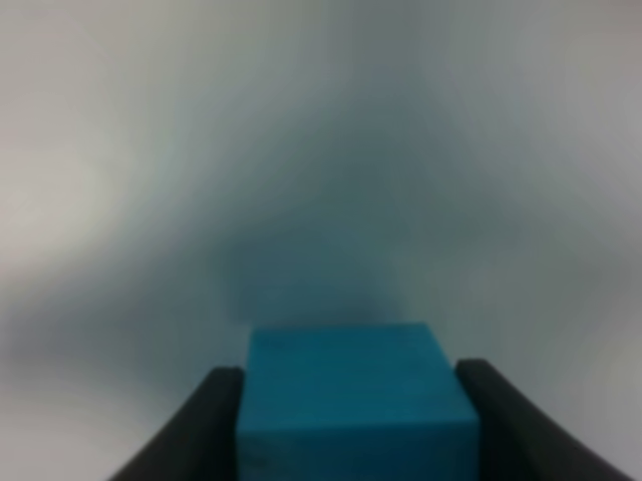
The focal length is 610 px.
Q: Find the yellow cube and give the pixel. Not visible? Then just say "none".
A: none
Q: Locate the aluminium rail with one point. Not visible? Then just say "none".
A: none
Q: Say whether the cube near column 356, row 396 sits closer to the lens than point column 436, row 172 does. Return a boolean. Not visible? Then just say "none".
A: true
